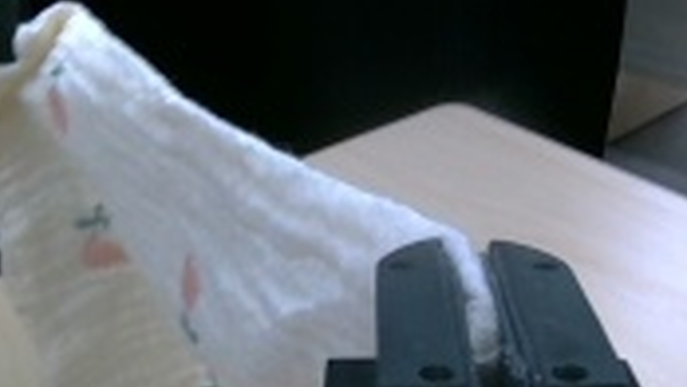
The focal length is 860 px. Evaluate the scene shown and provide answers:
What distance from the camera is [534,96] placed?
1455 mm

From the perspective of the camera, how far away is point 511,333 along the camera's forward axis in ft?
0.287

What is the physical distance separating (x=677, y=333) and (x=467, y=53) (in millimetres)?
974

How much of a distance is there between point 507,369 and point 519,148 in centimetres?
64.4

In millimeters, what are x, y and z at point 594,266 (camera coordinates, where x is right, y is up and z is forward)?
(162, -47, 545)

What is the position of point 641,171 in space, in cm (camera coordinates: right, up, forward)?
(68.6, 4.9, 194.7)

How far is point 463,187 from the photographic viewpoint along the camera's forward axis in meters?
0.660

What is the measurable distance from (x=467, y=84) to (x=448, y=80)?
3.7cm

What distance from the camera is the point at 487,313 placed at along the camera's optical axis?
0.094 meters

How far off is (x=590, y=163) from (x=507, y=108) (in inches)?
31.05

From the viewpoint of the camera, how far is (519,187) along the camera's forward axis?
64.9 centimetres

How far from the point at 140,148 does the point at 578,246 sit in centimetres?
42.7

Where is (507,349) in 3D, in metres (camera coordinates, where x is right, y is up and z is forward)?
(0.017, -0.016, 0.086)

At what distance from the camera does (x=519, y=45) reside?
4.667 ft

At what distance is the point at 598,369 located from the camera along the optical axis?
0.255 feet

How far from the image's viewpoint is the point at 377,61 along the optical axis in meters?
1.352

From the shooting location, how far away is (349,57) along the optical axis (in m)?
1.334
